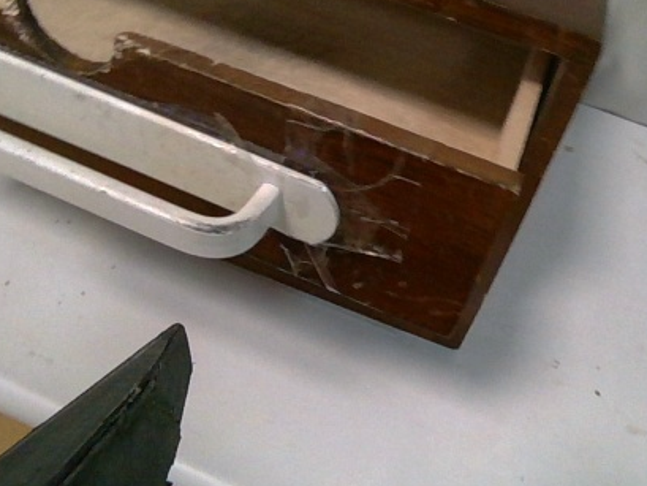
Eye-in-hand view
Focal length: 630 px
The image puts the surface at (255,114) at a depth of 20.1 centimeters.
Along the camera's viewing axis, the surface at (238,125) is 20.7 centimeters out.
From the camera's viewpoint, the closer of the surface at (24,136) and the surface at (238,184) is the surface at (238,184).
